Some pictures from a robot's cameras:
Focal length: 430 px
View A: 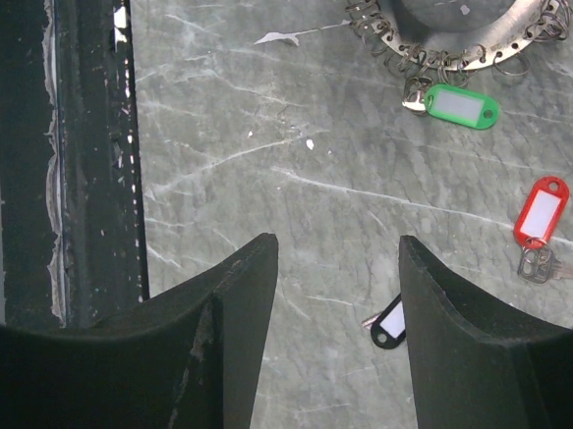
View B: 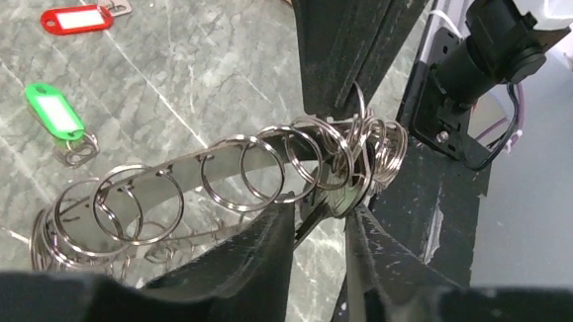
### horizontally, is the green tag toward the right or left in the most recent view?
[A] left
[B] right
A

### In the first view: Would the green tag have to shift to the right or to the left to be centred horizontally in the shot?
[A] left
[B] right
A

